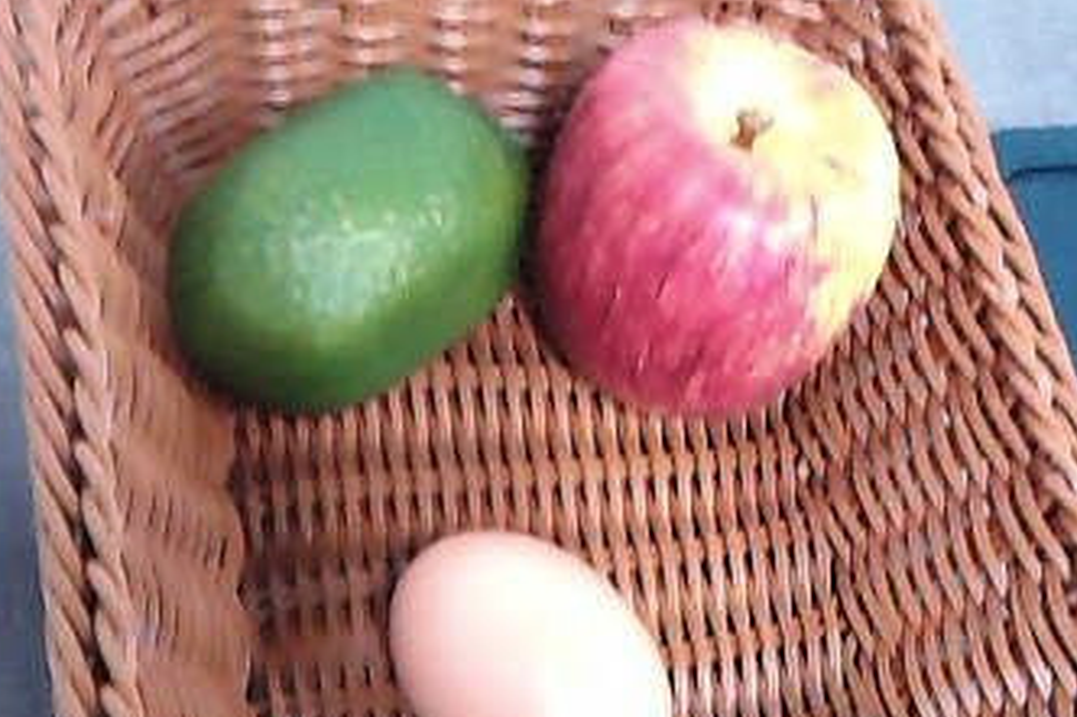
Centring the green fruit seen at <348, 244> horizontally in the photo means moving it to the right.
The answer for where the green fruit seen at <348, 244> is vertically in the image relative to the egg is up.
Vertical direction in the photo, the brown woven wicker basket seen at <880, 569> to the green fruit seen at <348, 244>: up.
